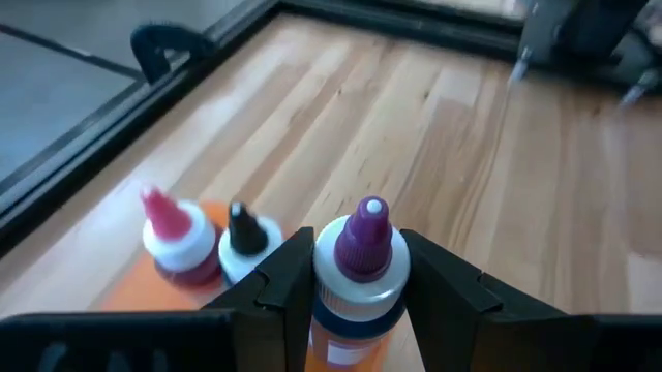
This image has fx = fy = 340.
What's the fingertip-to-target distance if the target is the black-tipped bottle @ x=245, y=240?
Approximately 46 mm.
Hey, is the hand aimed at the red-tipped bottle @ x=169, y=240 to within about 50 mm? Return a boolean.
False
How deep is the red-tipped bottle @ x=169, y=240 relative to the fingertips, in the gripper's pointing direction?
Looks like 22 mm.
